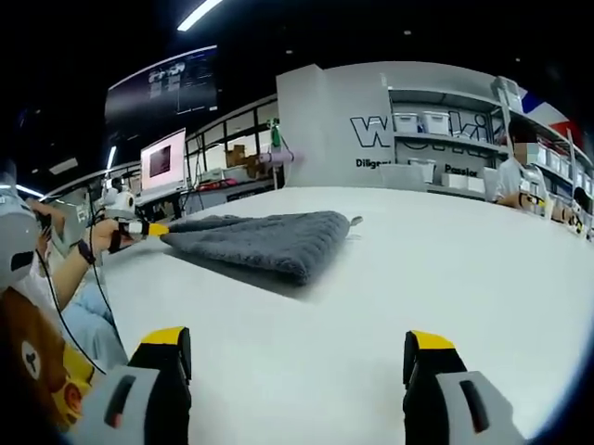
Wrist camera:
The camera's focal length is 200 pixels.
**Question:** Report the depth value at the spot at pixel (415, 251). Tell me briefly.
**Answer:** It's roughly 28.3 centimeters from the lens.

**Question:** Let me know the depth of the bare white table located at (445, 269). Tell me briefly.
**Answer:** Roughly 21.9 centimeters from the viewpoint.

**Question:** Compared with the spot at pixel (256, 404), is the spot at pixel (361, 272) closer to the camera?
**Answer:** no

